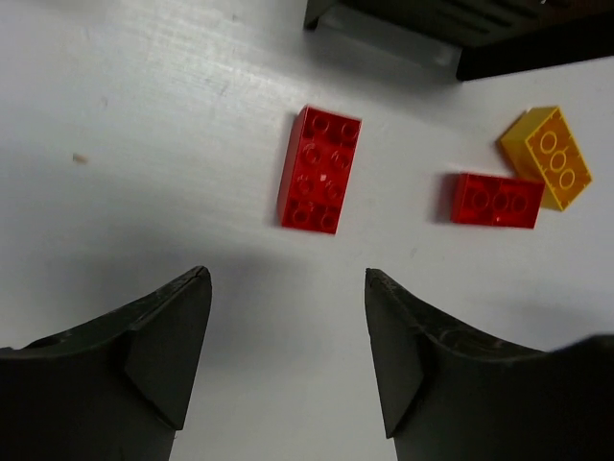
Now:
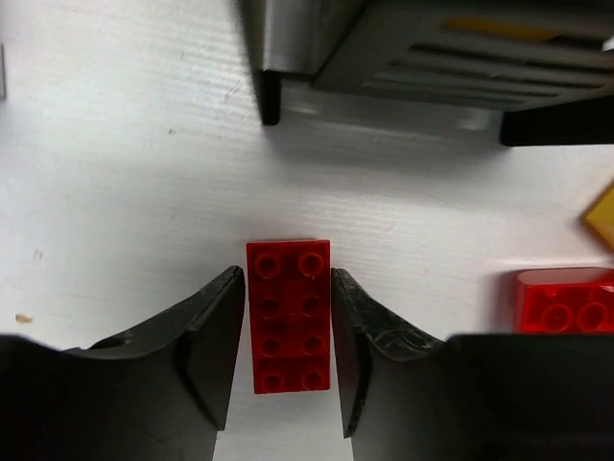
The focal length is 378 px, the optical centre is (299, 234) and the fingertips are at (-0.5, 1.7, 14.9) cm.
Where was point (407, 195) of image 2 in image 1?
[392, 105]
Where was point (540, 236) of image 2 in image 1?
[471, 150]
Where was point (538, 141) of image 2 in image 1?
[480, 75]
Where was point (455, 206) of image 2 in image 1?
[422, 119]
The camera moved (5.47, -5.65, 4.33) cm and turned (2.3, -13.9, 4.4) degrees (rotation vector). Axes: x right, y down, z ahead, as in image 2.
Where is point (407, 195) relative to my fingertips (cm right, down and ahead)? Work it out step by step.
In image 1: (392, 105)
Lens distortion: small
With the camera's turn undone = (392, 105) rotated by (-2.3, 13.9, -4.4) degrees = (484, 100)
Parallax in y = 100 - 195 = -95 px
Pixels from centre = 100 - 234 = -134 px
Depth = (focal length * move down - pixels from centre * move ahead) / parallax = (378 * (-5.65) - (-134) * 4.33) / (-95) = (-2135.7 - (-580.22)) / (-95) = -1555.48 / (-95) = 16.4 cm
Right of the camera = (x - centre x) * depth / focal length = (407 - 299) * 16.4 / 378 = 4.7 cm
Down from the camera = (y - centre y) * depth / focal length = (195 - 234) * 16.4 / 378 = -1.7 cm
From the fingertips = (right, down, depth) - fingertips = (4.7, -1.7, 16.4) - (-0.5, 1.7, 14.9) = (5.2, -3.4, 1.5) cm
Between the fingers? no
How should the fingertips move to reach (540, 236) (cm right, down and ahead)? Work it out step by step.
In image 1: (471, 150)
Lens distortion: small
With the camera's turn undone = (471, 150) rotated by (-2.3, 13.9, -4.4) degrees = (588, 135)
Parallax in y = 135 - 236 = -101 px
Pixels from centre = 135 - 234 = -99 px
Depth = (focal length * move down - pixels from centre * move ahead) / parallax = (378 * (-5.65) - (-99) * 4.33) / (-101) = (-2135.7 - (-428.67)) / (-101) = -1707.03 / (-101) = 16.9 cm
Right of the camera = (x - centre x) * depth / focal length = (540 - 299) * 16.9 / 378 = 10.8 cm
Down from the camera = (y - centre y) * depth / focal length = (236 - 234) * 16.9 / 378 = 0.1 cm
From the fingertips = (right, down, depth) - fingertips = (10.8, 0.1, 16.9) - (-0.5, 1.7, 14.9) = (11.3, -1.6, 2.0) cm
Between the fingers? no
